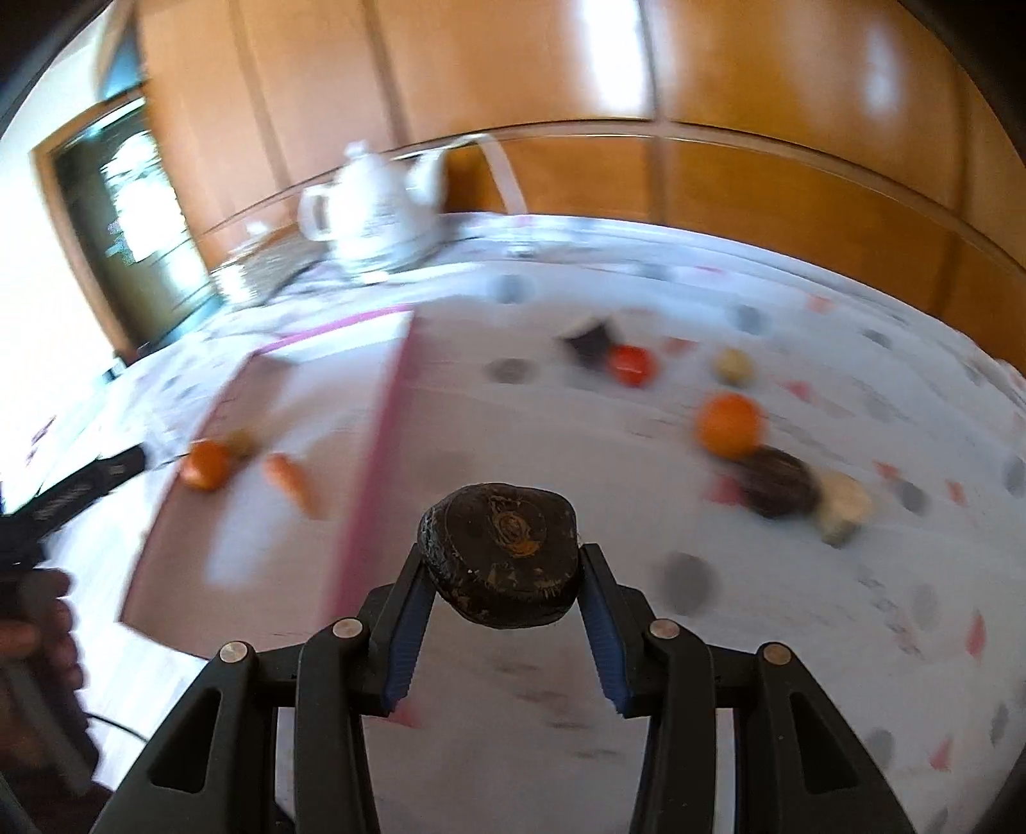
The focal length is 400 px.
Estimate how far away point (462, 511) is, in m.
0.11
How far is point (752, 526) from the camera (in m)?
0.17
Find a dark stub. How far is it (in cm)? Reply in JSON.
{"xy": [497, 545], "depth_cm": 10.6}
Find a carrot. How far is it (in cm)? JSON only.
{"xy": [283, 470], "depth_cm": 22.2}
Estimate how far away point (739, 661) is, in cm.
6.6
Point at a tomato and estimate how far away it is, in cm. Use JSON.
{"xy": [632, 366], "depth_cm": 24.1}
